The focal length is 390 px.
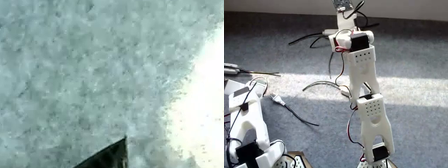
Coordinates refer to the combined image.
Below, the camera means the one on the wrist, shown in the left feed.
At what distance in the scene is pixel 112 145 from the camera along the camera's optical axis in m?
0.122

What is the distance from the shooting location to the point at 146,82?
0.464ft

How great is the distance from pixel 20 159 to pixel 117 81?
42mm

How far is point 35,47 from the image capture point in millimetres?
133

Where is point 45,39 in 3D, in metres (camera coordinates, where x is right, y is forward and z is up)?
(-0.022, 0.133, 0.015)

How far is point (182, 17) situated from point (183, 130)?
0.138ft

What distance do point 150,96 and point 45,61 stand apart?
0.039 m

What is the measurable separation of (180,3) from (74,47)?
0.134 ft

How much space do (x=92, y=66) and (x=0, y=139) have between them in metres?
0.039

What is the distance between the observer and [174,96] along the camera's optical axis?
0.472 feet

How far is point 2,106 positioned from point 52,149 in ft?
0.072

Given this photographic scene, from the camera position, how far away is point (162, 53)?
0.462 feet

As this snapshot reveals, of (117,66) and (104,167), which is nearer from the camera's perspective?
(104,167)

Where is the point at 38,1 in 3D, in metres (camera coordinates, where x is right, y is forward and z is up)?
(-0.024, 0.131, 0.027)

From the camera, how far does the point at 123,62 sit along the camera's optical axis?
13.9 centimetres

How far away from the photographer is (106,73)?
0.138 metres

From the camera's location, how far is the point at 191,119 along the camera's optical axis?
146mm

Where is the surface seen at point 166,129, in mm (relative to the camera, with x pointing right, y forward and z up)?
(20, 145, -17)

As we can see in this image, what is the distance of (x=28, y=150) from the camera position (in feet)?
0.447

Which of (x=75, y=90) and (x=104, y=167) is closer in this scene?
(x=104, y=167)
